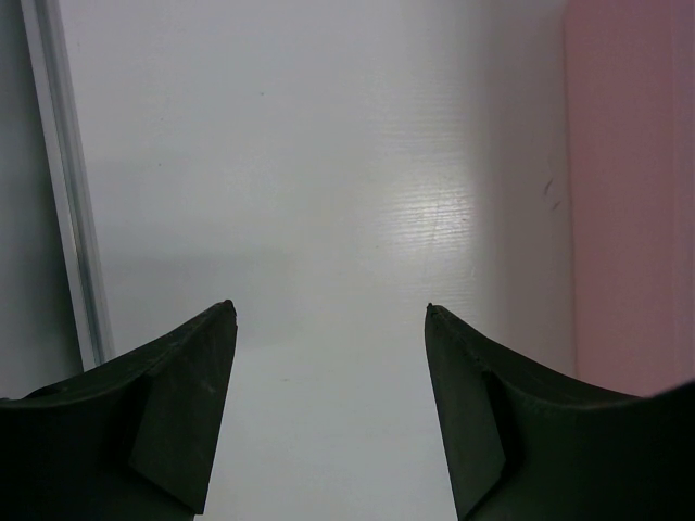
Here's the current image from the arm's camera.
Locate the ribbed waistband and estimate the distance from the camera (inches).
I don't see a ribbed waistband.
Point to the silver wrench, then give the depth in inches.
I can't find the silver wrench in this picture.
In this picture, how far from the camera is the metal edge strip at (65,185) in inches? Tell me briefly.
Maybe 12.1 inches.
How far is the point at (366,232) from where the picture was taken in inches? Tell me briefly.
Approximately 12.9 inches.
